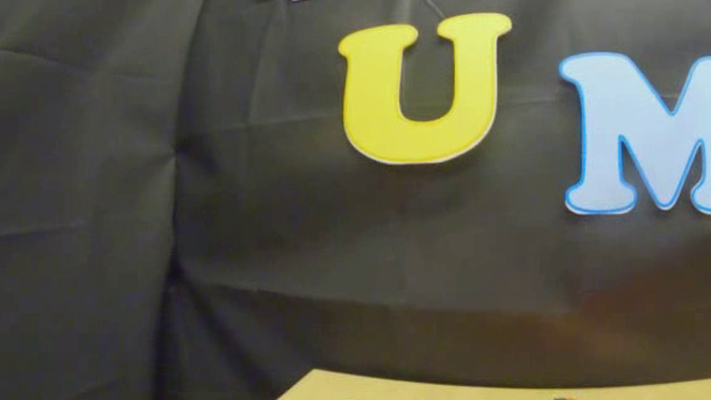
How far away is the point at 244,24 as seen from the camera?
0.968 meters

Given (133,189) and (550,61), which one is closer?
(550,61)

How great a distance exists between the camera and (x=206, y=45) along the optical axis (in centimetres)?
102.3

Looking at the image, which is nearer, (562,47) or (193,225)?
(562,47)

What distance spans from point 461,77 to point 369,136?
21.7cm

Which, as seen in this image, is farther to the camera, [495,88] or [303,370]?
[303,370]

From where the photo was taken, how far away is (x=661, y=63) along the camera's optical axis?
526mm

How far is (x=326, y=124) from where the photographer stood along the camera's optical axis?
2.662 ft

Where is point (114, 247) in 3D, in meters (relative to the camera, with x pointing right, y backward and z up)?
(-0.602, -0.843, -0.110)

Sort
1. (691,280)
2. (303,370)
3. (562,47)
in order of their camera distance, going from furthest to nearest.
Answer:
(303,370)
(562,47)
(691,280)

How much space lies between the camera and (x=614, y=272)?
551 millimetres

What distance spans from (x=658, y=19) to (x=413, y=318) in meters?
0.824

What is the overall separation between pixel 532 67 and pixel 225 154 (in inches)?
27.81

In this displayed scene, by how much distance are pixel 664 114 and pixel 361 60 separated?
59.8 cm

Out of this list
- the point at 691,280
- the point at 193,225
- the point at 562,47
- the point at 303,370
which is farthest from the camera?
the point at 193,225

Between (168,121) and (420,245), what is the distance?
31.73 inches

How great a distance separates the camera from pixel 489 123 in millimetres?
674

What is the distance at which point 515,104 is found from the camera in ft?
2.116

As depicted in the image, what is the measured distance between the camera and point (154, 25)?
3.096 feet

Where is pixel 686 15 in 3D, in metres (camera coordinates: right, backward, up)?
(0.599, -0.496, 0.447)

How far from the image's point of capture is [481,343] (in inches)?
25.61

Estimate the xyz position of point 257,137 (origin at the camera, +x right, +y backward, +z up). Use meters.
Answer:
(-0.228, -0.889, 0.163)

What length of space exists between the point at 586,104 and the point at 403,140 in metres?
0.342
